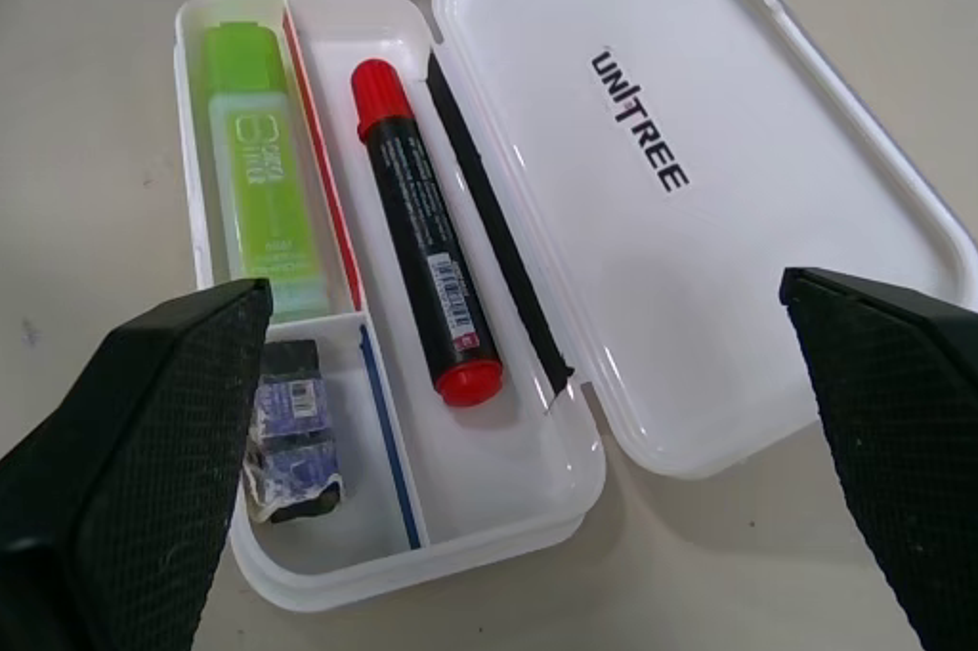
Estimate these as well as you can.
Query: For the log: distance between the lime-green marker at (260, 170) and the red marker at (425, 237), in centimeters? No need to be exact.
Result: 5
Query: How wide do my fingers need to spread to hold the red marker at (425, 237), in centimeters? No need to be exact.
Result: 2
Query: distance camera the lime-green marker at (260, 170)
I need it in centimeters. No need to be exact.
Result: 23
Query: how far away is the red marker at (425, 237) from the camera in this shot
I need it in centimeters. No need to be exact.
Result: 22
